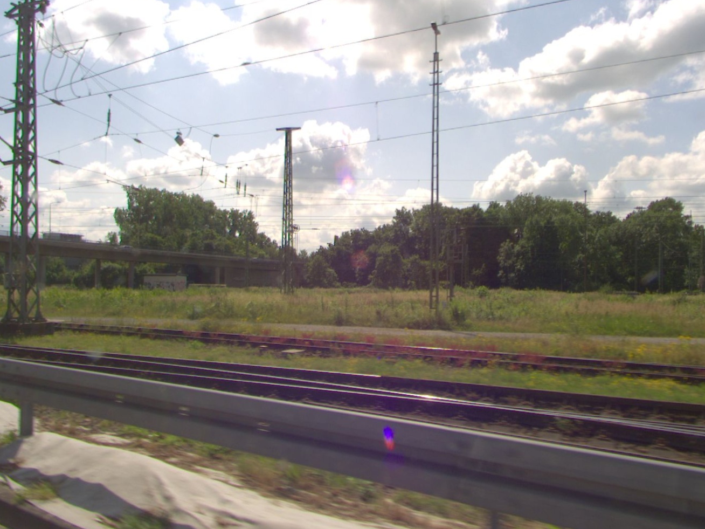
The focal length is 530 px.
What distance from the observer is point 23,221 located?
17.5 meters

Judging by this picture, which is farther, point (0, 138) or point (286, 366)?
point (0, 138)

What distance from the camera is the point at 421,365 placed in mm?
11203

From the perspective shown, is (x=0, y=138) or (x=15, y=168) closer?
(x=0, y=138)

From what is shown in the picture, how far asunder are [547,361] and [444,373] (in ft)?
11.8

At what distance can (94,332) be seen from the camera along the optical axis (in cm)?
1927

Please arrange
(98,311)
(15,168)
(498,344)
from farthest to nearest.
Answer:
1. (98,311)
2. (15,168)
3. (498,344)

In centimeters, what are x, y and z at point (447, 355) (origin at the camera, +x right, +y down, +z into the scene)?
(228, 210, 1263)

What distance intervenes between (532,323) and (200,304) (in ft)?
56.1

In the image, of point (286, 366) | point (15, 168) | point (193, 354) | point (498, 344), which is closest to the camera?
point (286, 366)

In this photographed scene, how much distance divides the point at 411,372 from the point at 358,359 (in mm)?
2294

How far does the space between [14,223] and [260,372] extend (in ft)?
40.4

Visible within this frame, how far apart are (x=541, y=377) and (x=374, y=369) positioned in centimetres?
315

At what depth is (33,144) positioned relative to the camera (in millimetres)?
17857

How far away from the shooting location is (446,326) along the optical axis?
22048mm

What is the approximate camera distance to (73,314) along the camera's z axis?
27686 millimetres

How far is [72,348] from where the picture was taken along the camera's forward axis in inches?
560

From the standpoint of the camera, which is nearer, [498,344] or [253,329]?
[498,344]

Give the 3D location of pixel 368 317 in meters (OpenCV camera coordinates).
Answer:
(0.72, 2.33, 23.89)

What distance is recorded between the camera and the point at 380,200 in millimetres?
33071

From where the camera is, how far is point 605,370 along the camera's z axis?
1188 centimetres

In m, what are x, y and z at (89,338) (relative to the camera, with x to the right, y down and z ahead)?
(-7.95, 2.16, 16.12)

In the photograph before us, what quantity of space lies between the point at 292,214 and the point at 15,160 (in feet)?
88.7
